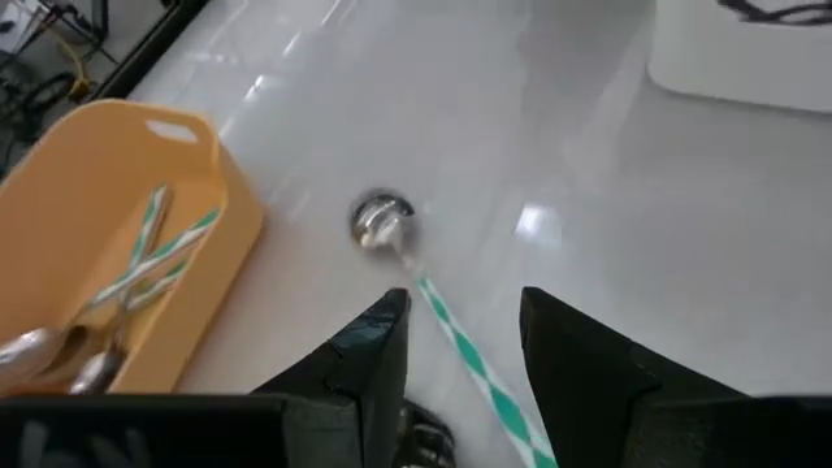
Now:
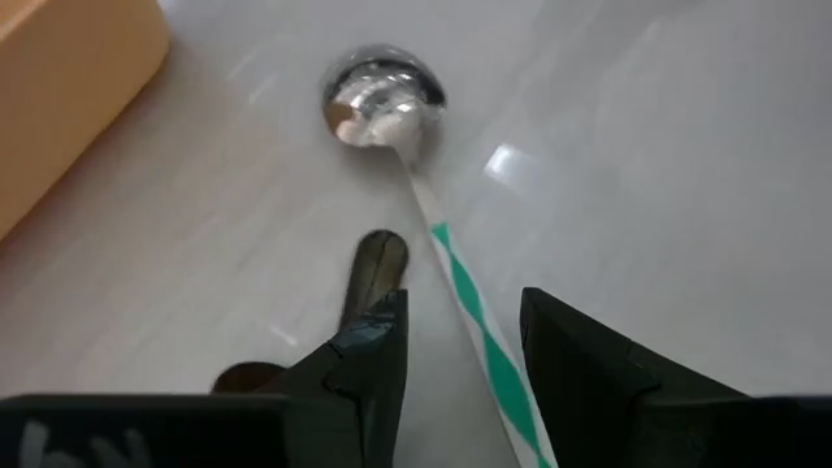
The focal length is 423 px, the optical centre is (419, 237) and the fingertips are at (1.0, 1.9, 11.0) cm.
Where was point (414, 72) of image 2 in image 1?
[396, 200]
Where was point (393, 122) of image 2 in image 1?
[389, 230]
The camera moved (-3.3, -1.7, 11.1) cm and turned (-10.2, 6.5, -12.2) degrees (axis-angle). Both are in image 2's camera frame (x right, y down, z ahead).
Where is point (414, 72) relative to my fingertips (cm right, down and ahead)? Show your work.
Match in image 1: (396, 200)
Lens distortion: small
With the camera's turn undone = (396, 200) rotated by (10.2, -6.5, 12.2) degrees = (363, 112)
Disparity in x = 363 − 414 = -51 px
Pixels from centre = 363 − 419 = -56 px
Depth = (focal length × move right − pixels from centre × move ahead) / disparity = (423 × (-3.3) − (-56) × 11.1) / (-51) = (-1395.9 − (-621.6)) / (-51) = -774.3 / (-51) = 15.2 cm
Right of the camera = (x − centre x) × depth / focal length = (414 − 419) × 15.2 / 423 = -0.2 cm
Down from the camera = (y − centre y) × depth / focal length = (72 − 237) × 15.2 / 423 = -5.9 cm
Offset = (right, down, depth) − fingertips = (-0.2, -5.9, 15.2) − (1.0, 1.9, 11.0) = (-1.2, -7.8, 4.2) cm
Between the fingers? no
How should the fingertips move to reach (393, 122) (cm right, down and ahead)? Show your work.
Match in image 1: (389, 230)
Lens distortion: small
With the camera's turn undone = (389, 230) rotated by (10.2, -6.5, 12.2) degrees = (350, 142)
Disparity in x = 350 − 393 = -43 px
Pixels from centre = 350 − 419 = -69 px
Depth = (focal length × move right − pixels from centre × move ahead) / disparity = (423 × (-3.3) − (-69) × 11.1) / (-43) = (-1395.9 − (-765.9)) / (-43) = -630 / (-43) = 14.7 cm
Right of the camera = (x − centre x) × depth / focal length = (393 − 419) × 14.7 / 423 = -0.9 cm
Down from the camera = (y − centre y) × depth / focal length = (122 − 237) × 14.7 / 423 = -4.0 cm
Offset = (right, down, depth) − fingertips = (-0.9, -4.0, 14.7) − (1.0, 1.9, 11.0) = (-1.9, -5.9, 3.7) cm
Between the fingers? no
